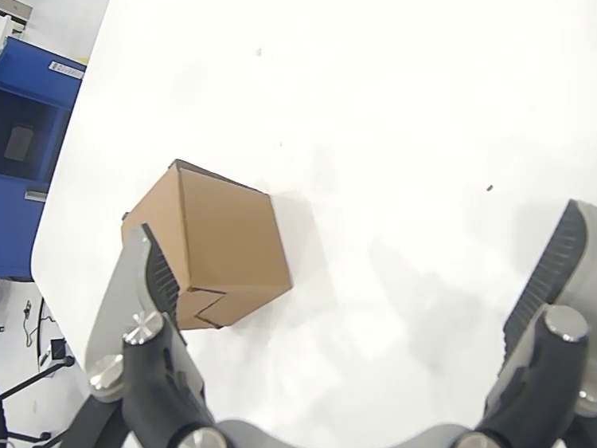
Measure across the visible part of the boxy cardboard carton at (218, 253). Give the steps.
Actual size ≈ 11.6 cm
Edge pixels: (165, 170), (255, 310)
Size in pixels = √((255 - 165)² + (310 - 170)²) = 166 px
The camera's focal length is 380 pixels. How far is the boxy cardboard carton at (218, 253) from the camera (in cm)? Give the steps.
Distance from the camera = focal length · actual size / size in pixels = 380 · 11.6 / 166 = 26.6 cm
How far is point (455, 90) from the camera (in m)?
0.227
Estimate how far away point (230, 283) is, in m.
0.234
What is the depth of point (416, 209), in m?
0.226
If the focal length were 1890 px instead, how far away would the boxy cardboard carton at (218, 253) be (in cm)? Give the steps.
Distance from the camera = focal length · actual size / size in pixels = 1890 · 11.6 / 166 = 132.1 cm
